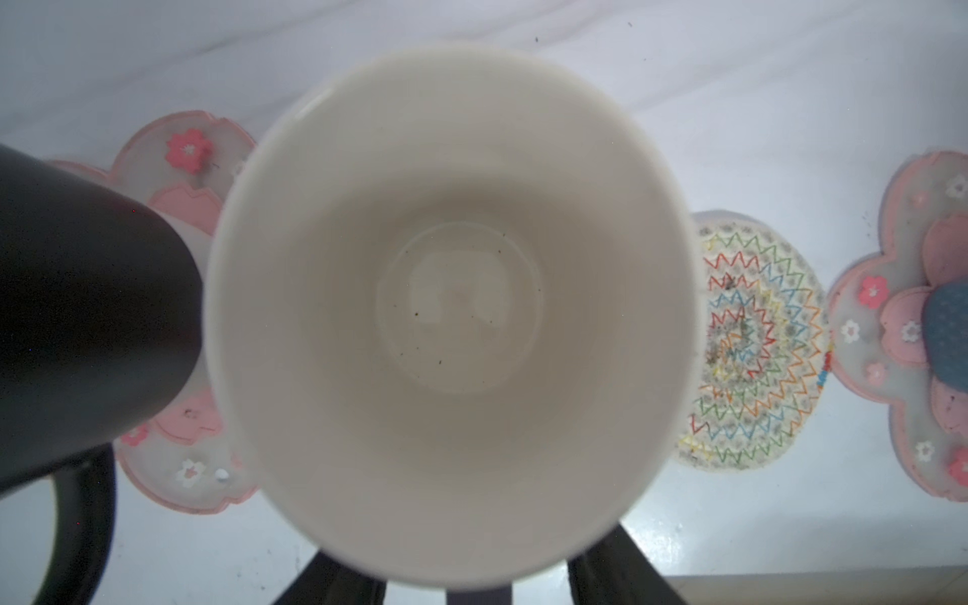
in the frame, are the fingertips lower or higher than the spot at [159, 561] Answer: The fingertips are higher in the frame.
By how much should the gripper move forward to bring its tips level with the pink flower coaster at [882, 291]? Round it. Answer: About 8 cm along the axis.
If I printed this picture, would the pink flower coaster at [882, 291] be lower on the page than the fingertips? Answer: No.
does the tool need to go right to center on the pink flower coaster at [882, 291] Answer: Yes
